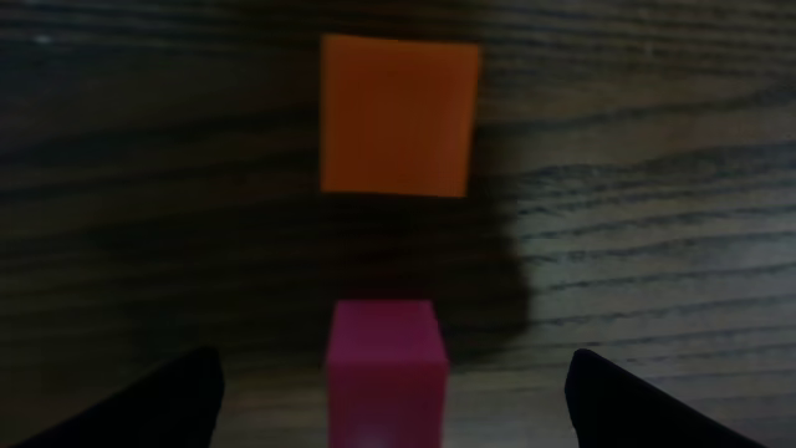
What left/right and up/down correction puts the small orange cube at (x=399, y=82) dead ahead of the jaws in cm? No need to be exact.
Answer: Right by 0 cm; up by 7 cm
